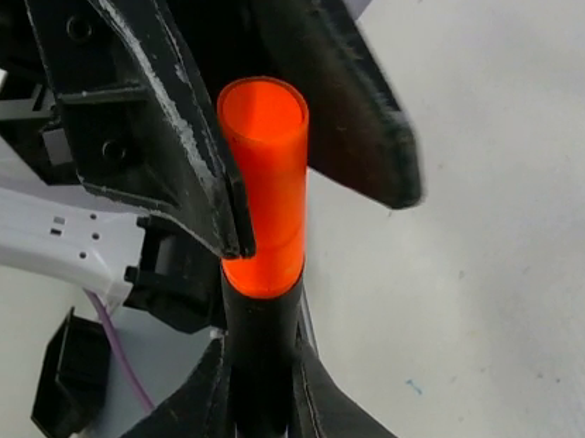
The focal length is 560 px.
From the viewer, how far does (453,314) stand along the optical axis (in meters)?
0.362

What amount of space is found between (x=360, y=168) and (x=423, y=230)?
0.329m

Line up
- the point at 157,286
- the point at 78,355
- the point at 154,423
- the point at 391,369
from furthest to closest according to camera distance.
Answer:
1. the point at 78,355
2. the point at 157,286
3. the point at 391,369
4. the point at 154,423

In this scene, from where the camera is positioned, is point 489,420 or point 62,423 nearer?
point 489,420

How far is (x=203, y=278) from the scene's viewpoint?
452 mm

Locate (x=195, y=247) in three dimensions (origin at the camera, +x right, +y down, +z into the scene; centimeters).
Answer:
(-8.1, 2.4, 46.0)

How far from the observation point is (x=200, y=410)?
8.8 centimetres

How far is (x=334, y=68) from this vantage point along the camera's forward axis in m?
0.093

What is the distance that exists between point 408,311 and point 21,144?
10.71 inches

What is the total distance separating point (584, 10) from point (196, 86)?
36.2 centimetres

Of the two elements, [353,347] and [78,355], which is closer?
[353,347]

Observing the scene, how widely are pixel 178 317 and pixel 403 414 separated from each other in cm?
19.6

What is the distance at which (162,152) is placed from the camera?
102 mm

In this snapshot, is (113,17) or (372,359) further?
(372,359)

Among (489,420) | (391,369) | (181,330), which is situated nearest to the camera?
(489,420)

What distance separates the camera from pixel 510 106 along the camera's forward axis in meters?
0.386

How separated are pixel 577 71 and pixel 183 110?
1.110 feet

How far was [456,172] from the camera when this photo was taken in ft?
1.336

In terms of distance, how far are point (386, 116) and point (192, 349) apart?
61.0 centimetres

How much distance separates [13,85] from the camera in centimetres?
26.0

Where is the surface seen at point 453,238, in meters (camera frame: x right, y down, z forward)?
(0.110, 0.014, 0.385)

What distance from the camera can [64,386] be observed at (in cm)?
76.5

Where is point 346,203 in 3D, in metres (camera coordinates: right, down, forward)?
(0.048, -0.014, 0.509)
